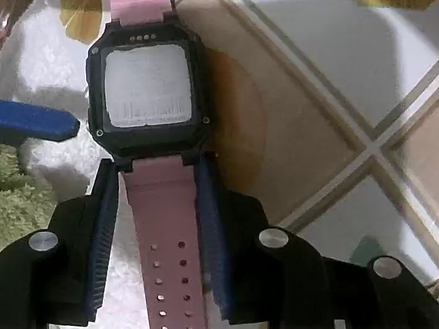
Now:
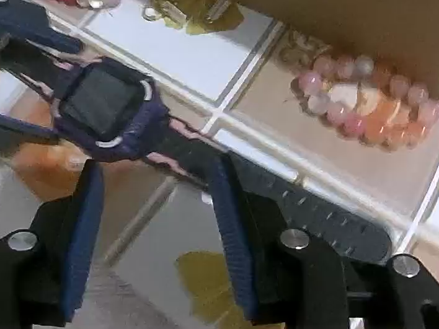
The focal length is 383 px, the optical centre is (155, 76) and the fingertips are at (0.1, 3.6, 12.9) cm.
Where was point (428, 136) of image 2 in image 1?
out of view
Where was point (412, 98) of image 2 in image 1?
out of view
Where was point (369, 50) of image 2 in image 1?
out of view
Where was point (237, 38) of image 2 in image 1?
[425, 26]
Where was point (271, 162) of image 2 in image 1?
[416, 245]
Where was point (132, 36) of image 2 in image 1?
out of view
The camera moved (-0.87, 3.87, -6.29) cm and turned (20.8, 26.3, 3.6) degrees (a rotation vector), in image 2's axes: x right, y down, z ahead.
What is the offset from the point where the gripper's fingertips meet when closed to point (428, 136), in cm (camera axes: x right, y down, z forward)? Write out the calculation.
Same point in image 1: out of view, so can't triangulate
Depth by eye ≈ 12.8 cm
Right of the camera ≈ 11.3 cm
Down from the camera ≈ 2.5 cm
Offset = (right, down, depth) - fingertips = (11.3, 2.5, 12.8) - (0.1, 3.6, 12.9) = (11.2, -1.1, -0.1) cm
Between the fingers? no
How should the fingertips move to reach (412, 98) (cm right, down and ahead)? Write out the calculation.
Same point in image 1: out of view, so can't triangulate
Depth by eye ≈ 12.9 cm
Right of the camera ≈ 10.4 cm
Down from the camera ≈ 0.9 cm
Offset = (right, down, depth) - fingertips = (10.4, 0.9, 12.9) - (0.1, 3.6, 12.9) = (10.3, -2.7, 0.0) cm
Between the fingers? no
